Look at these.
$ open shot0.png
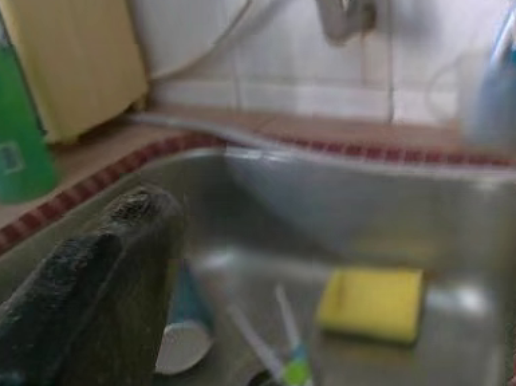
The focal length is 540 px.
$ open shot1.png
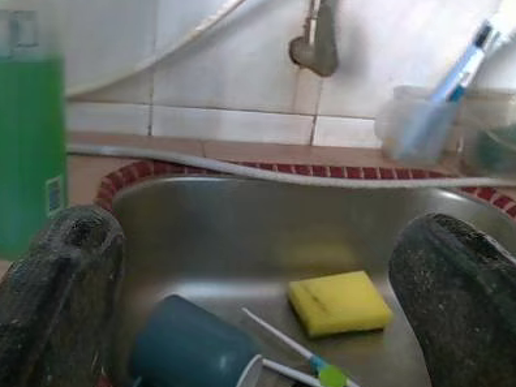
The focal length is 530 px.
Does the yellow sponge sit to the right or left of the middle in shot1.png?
right
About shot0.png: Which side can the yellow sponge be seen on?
right
